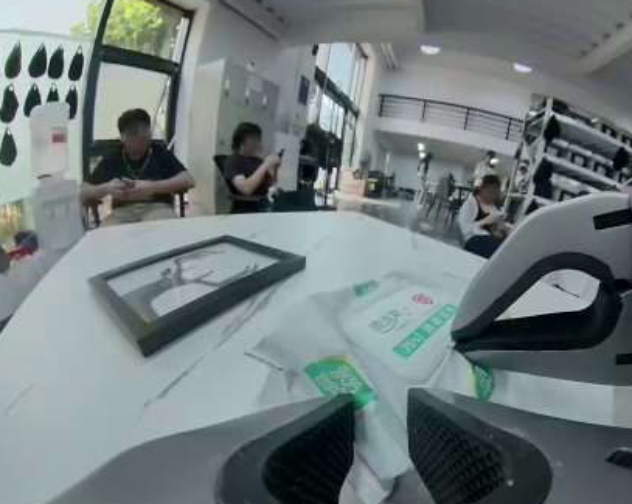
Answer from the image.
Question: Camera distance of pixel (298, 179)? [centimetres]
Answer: 400.1cm

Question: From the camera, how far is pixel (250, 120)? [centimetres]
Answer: 240.9cm

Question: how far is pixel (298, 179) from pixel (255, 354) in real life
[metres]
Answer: 4.075m

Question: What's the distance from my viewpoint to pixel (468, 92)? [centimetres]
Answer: 446.4cm

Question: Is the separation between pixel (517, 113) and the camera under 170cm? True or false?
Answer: false

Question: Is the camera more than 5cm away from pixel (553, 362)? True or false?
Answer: true

